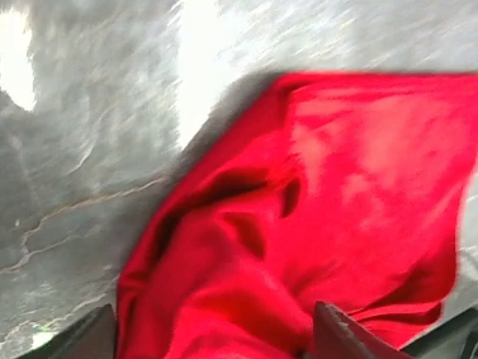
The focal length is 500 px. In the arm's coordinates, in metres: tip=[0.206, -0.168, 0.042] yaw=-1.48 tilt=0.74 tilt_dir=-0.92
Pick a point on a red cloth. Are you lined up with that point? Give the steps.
Red cloth: pixel (326, 198)
Where the gripper would land if it went straight down: (168, 281)
Error right in the picture: about 0.089 m
Error up in the picture: about 0.003 m
Picture right, in the arm's axes = (cos(yaw), sin(yaw)) = (cos(-1.48), sin(-1.48)) = (0.091, -0.996)
Picture up, in the arm's axes = (-sin(yaw), cos(yaw)) = (0.996, 0.091)
Move = error right * picture right + error up * picture up = 0.089 * (0.091, -0.996) + 0.003 * (0.996, 0.091) = (0.011, -0.088) m
Goal = tip + move = (0.206, -0.168) + (0.011, -0.088) = (0.217, -0.256) m
Length of the move = sqrt(0.011^2 + (-0.088)^2) = 0.089 m
Lined up (within 0.02 m)? 0.089 >= 0.02, so no
